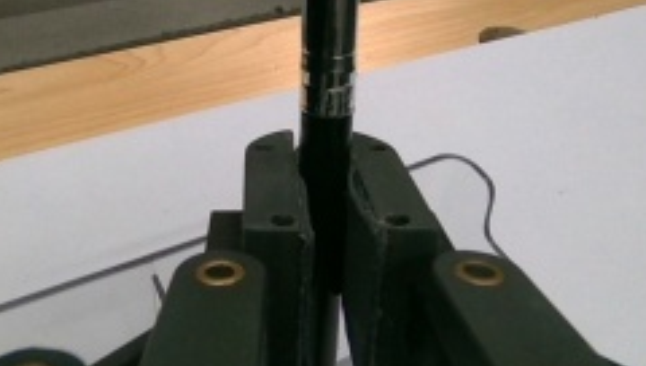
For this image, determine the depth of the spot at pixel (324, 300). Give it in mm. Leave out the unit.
97
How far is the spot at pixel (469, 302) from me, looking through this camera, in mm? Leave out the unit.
69
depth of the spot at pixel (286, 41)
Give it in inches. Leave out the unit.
15.5
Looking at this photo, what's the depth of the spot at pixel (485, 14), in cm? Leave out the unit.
45.5
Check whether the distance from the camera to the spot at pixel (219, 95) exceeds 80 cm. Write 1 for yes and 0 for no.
0
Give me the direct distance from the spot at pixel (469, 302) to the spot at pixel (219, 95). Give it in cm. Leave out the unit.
29.6
